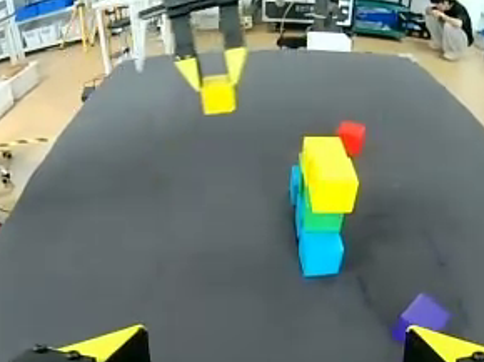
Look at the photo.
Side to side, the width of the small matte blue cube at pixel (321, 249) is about 35mm.
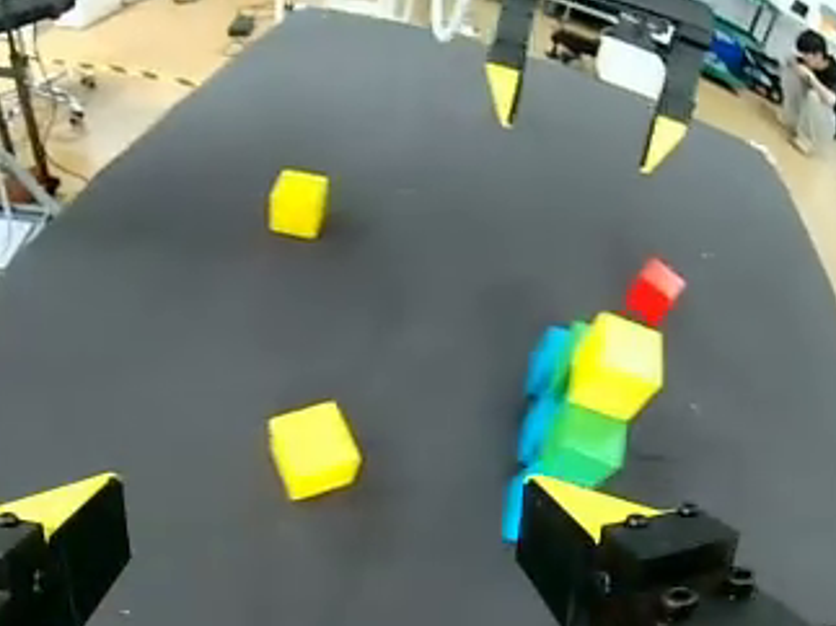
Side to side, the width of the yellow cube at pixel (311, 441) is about 34mm.
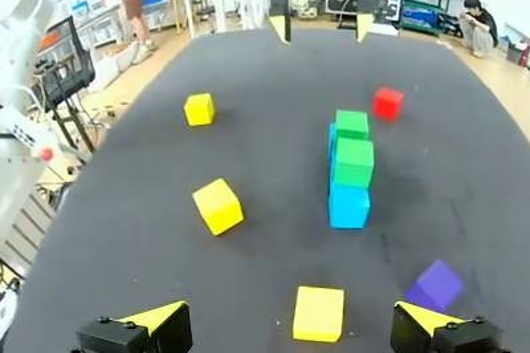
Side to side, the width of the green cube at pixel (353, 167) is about 30mm.
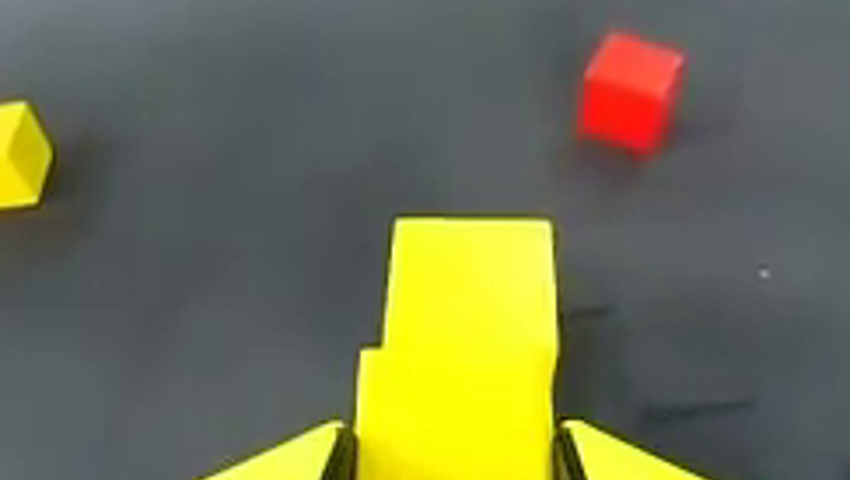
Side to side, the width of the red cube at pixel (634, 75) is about 32mm.
